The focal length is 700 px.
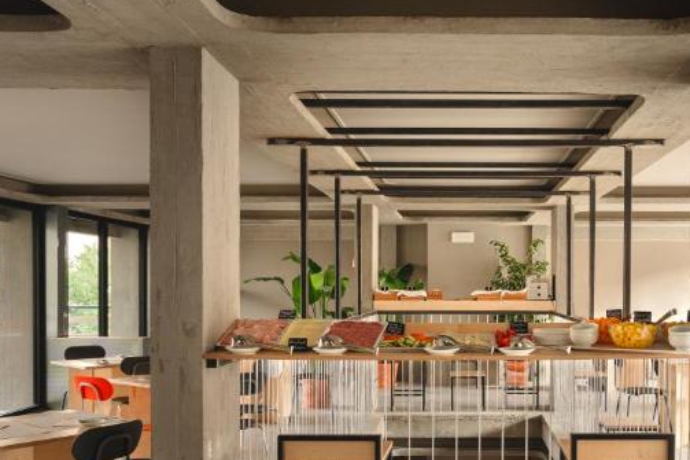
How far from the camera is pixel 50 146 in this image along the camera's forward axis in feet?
24.4

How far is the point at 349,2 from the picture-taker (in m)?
3.41

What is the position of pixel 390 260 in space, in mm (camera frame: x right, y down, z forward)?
(948, 619, 14050)

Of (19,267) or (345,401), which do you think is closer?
(345,401)

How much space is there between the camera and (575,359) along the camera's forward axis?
3.31 m

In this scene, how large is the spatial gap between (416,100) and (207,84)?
5.57 feet

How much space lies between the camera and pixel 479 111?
5.23 meters

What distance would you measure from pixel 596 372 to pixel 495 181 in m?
2.73

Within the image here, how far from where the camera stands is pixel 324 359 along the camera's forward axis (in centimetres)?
350

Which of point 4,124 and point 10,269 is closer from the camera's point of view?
point 4,124

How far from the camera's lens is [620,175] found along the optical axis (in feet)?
20.8

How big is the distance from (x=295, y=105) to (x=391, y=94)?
0.70 metres

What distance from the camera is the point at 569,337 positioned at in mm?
3493

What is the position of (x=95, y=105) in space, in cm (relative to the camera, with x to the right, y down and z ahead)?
(-179, -89, 581)

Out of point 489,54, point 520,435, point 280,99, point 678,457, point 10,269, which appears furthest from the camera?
point 10,269

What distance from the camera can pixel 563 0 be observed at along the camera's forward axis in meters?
3.25

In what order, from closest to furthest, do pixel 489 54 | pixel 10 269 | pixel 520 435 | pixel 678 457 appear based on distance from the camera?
pixel 489 54 → pixel 678 457 → pixel 520 435 → pixel 10 269

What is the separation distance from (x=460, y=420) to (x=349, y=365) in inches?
55.2

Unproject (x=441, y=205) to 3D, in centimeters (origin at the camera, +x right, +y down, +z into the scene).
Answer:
(154, -38, 1101)

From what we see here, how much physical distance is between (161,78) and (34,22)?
1.80 ft

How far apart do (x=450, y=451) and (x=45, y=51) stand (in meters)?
5.54

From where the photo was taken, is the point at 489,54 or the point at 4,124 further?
the point at 4,124

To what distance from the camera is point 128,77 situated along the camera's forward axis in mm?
4077
